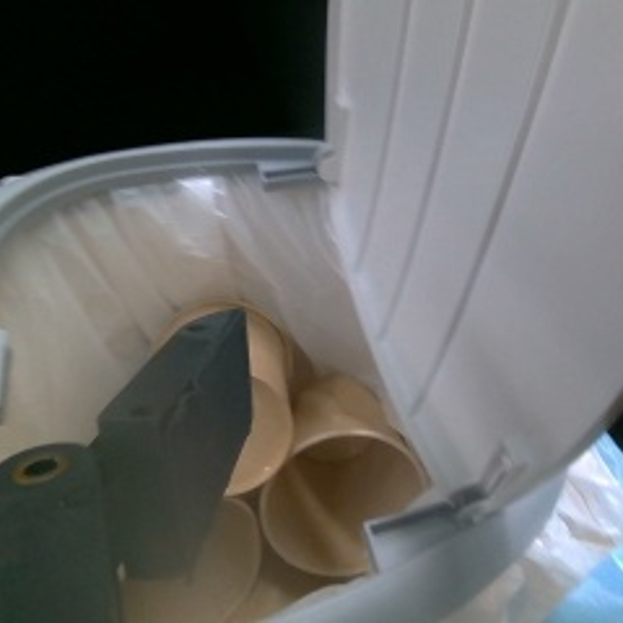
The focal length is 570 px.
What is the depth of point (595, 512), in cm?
14.9
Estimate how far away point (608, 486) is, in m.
0.153
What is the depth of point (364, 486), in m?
0.292
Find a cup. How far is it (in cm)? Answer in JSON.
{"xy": [349, 478], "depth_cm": 29.9}
